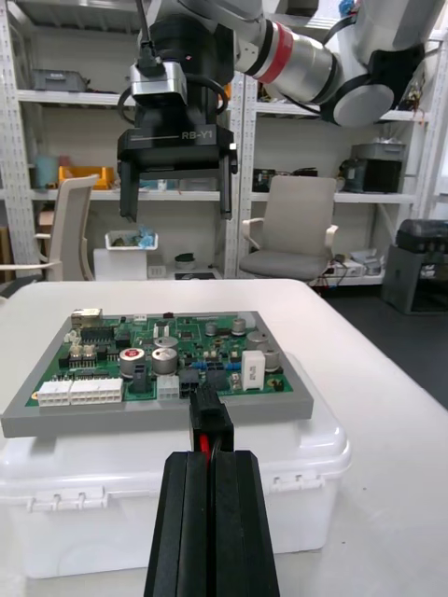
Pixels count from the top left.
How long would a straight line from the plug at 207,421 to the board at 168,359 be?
roughly 14.9cm
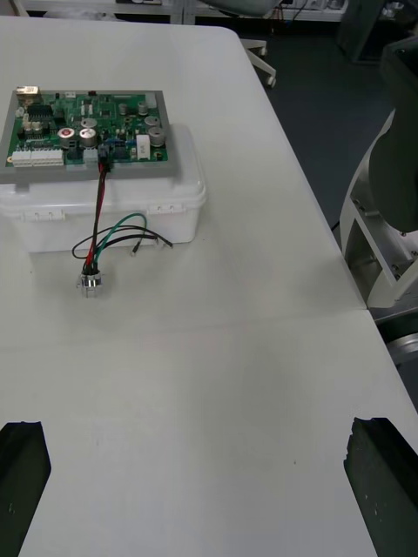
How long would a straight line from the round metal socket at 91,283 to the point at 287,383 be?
roughly 27.6cm
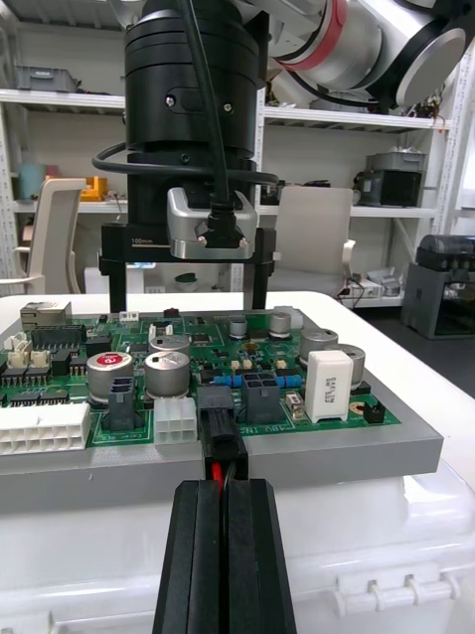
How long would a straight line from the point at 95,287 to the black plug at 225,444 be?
roughly 260.2cm
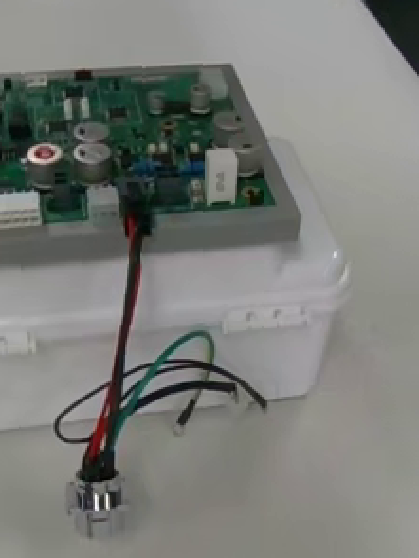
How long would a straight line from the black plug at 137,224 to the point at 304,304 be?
roughly 10.9cm
